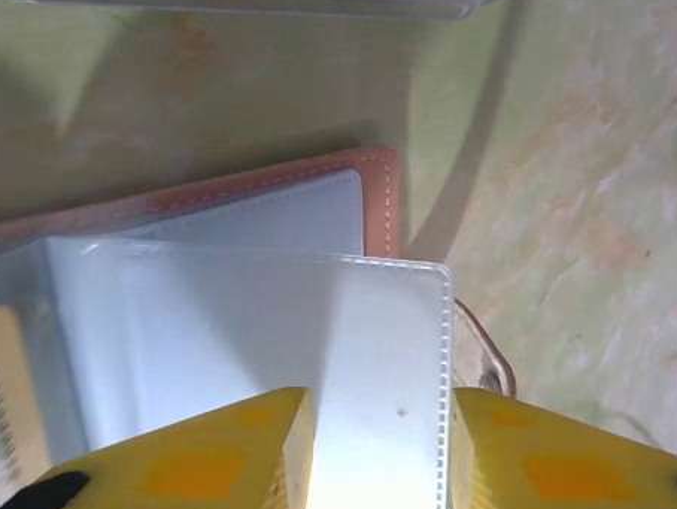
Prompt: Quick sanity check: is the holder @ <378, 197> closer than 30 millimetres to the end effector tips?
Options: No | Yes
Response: No

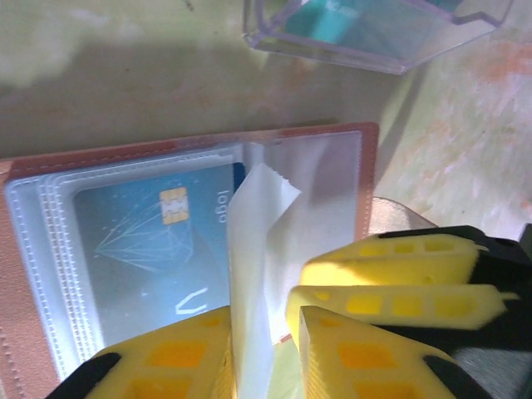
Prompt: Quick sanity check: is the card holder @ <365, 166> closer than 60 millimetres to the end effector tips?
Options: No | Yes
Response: No

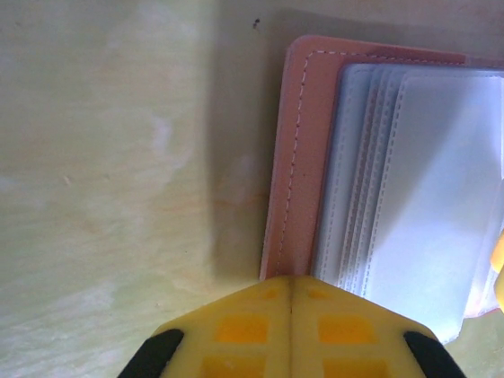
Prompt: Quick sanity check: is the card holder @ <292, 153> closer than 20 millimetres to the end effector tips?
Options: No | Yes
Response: No

